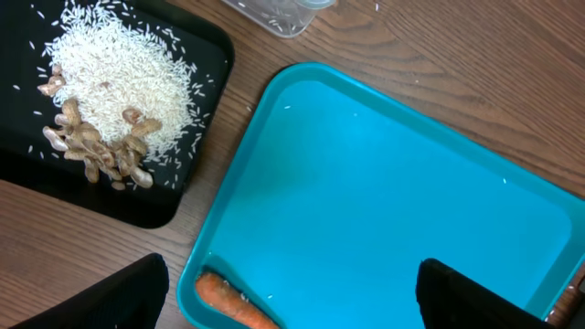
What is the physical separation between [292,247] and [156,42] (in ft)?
0.79

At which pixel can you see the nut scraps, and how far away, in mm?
(101, 151), 276 mm

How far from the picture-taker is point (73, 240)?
0.987 ft

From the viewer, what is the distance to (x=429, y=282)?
0.289 feet

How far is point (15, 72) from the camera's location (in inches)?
10.38

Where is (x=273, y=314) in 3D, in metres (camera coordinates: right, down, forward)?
(-0.023, 0.170, 0.336)

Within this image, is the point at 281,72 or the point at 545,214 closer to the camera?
the point at 281,72

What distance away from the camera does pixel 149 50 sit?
27.0 centimetres

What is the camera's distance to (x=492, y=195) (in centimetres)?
33.2

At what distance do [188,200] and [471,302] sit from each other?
10.98 inches

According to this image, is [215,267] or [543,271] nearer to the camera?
[215,267]

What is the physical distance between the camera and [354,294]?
0.34 meters

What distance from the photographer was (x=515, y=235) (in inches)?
13.55

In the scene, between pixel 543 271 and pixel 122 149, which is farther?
pixel 543 271

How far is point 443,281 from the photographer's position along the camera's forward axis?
0.08 metres

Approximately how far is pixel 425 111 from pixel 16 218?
1.398 ft

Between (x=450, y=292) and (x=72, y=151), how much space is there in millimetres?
316

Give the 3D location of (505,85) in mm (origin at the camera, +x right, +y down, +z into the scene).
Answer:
(223, -85, 310)

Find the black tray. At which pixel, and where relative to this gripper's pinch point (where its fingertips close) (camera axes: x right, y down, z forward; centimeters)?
(138, 196), offset (-15.3, -0.3, 19.8)
